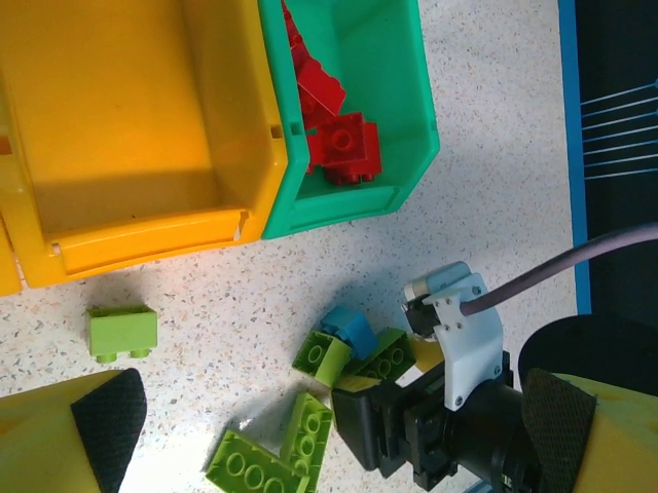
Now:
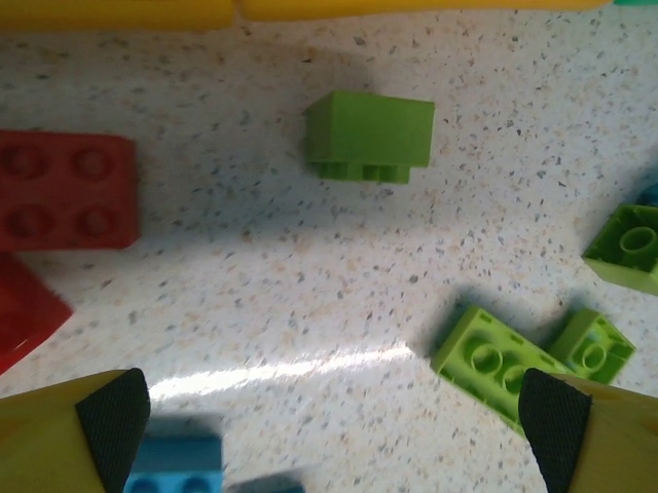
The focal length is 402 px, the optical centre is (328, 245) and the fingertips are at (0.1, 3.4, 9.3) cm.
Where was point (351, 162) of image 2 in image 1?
[108, 353]
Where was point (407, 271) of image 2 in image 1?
[168, 397]
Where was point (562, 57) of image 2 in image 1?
[255, 252]
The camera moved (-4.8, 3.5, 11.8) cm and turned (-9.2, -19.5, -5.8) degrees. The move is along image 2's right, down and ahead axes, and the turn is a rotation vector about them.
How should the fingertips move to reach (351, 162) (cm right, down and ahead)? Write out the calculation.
Match in image 1: (108, 353)
Lens distortion: small
Without the rotation = (108, 353) rotated by (9.2, 19.5, 5.8) degrees = (261, 264)
Shift in y = 264 - 162 = 102 px
Pixels from centre = 264 - 245 = 19 px
Depth = (focal length * move down - pixels from centre * move ahead) / shift = (402 * 3.5 - 19 * 11.8) / 102 = (1407 - 224.2) / 102 = 1182.8 / 102 = 11.6 cm
Right of the camera = (x - centre x) * depth / focal length = (351 - 328) * 11.6 / 402 = 0.7 cm
Down from the camera = (y - centre y) * depth / focal length = (162 - 245) * 11.6 / 402 = -2.4 cm
From the fingertips = (right, down, depth) - fingertips = (0.7, -2.4, 11.6) - (0.1, 3.4, 9.3) = (0.6, -5.8, 2.3) cm
If I closed now, would that point be between the fingertips? no
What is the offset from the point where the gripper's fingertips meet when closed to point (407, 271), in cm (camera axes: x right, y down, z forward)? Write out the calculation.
Match in image 1: (168, 397)
Lens distortion: small
Without the rotation = (168, 397) rotated by (9.2, 19.5, 5.8) degrees = (306, 310)
Shift in x = 306 - 407 = -101 px
Pixels from centre = 306 - 328 = -22 px
Depth = (focal length * move right - pixels from centre * move ahead) / shift = (402 * (-4.8) - (-22) * 11.8) / (-101) = (-1929.6 - (-259.6)) / (-101) = -1670 / (-101) = 16.5 cm
Right of the camera = (x - centre x) * depth / focal length = (407 - 328) * 16.5 / 402 = 3.2 cm
Down from the camera = (y - centre y) * depth / focal length = (271 - 245) * 16.5 / 402 = 1.1 cm
From the fingertips = (right, down, depth) - fingertips = (3.2, 1.1, 16.5) - (0.1, 3.4, 9.3) = (3.1, -2.3, 7.2) cm
If I closed now, would that point be between the fingertips? no
